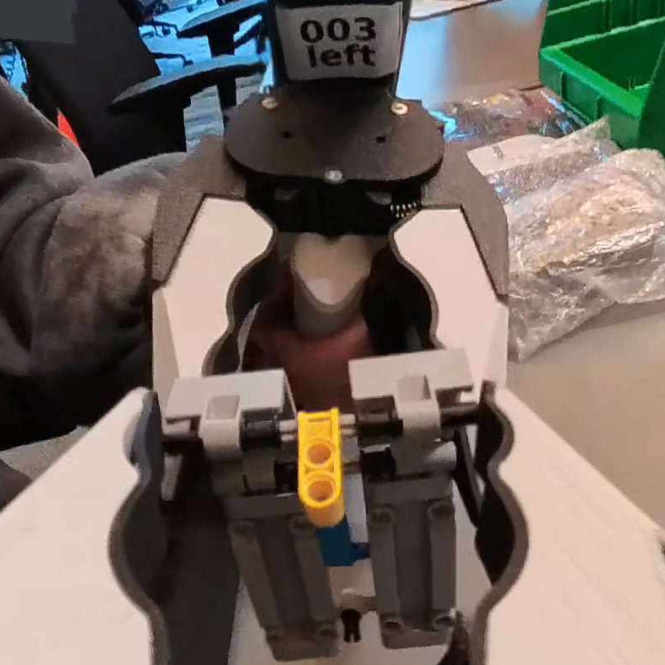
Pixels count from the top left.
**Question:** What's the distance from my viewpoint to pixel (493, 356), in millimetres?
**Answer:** 183 millimetres

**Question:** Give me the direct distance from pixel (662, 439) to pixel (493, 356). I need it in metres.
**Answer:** 0.164 metres

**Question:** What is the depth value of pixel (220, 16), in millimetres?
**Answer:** 1547 millimetres

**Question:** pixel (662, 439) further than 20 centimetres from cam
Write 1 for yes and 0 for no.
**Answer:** 1

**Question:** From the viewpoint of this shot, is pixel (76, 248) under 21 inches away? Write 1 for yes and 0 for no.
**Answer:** 1

